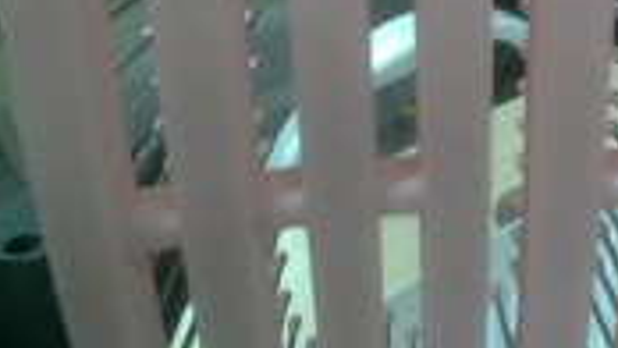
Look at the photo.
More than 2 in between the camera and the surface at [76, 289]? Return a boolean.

true

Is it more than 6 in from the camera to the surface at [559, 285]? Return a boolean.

false

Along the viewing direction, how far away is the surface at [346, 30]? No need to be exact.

approximately 2 in

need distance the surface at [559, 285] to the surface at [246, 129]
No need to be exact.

approximately 1 in

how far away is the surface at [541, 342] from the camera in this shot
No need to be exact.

approximately 3 in

